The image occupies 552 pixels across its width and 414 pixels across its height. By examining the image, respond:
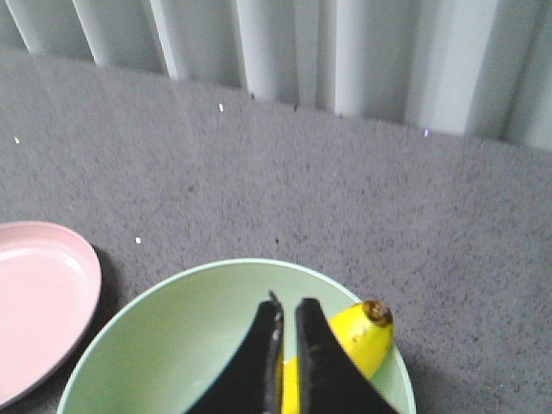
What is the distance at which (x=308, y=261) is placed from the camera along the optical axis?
17.67 inches

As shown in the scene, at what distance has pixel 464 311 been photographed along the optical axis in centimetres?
39.7

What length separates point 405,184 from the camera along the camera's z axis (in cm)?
51.7

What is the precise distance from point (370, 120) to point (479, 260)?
248 mm

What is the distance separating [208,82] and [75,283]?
0.381 metres

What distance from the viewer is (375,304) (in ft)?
0.911

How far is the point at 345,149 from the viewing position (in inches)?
22.45

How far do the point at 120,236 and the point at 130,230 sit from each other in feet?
0.039

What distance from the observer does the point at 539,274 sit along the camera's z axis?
0.418 m

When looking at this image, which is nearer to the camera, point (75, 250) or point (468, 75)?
point (75, 250)

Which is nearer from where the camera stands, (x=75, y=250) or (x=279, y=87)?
(x=75, y=250)

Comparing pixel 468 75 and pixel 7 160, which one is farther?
pixel 7 160

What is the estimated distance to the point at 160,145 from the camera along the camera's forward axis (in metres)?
0.608

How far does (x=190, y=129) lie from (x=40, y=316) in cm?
30.2

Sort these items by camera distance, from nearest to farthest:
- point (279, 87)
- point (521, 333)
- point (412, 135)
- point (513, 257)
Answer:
point (521, 333), point (513, 257), point (412, 135), point (279, 87)

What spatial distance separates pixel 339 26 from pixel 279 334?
51.7 centimetres

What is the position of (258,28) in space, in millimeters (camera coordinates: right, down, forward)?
(-22, -225, 594)

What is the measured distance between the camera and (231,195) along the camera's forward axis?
52.6 cm

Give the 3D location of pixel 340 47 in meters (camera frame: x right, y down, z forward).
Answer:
(0.078, -0.193, 0.567)

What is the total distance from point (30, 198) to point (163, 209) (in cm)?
16.4

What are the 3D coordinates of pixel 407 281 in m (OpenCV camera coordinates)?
(0.119, 0.067, 0.424)

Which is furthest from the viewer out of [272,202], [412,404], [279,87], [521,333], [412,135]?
[279,87]

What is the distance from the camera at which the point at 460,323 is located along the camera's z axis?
39.0cm
